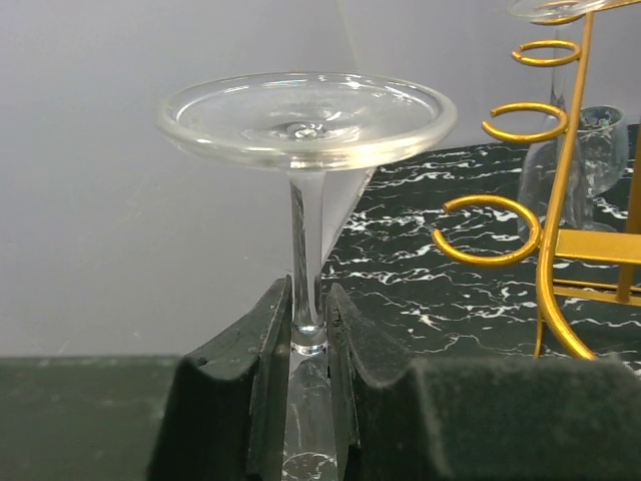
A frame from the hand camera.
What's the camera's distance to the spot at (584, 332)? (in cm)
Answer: 43.0 centimetres
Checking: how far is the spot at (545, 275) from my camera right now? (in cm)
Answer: 11.1 centimetres
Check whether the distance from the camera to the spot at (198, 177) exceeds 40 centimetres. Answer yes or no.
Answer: Yes
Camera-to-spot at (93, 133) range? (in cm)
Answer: 41.4 centimetres
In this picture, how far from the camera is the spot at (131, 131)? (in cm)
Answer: 44.8 centimetres
